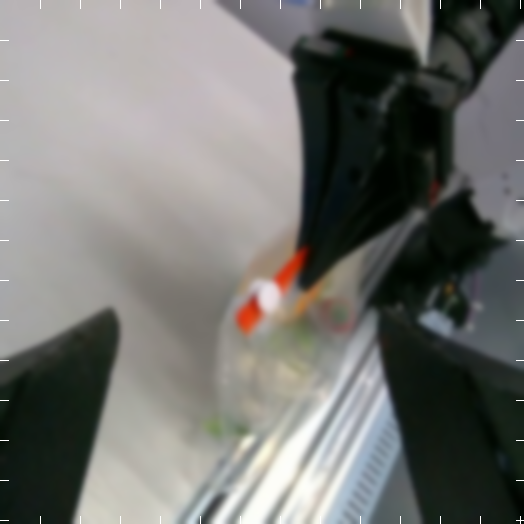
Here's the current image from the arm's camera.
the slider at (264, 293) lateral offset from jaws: 8 millimetres right.
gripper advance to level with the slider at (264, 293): 43 millimetres.
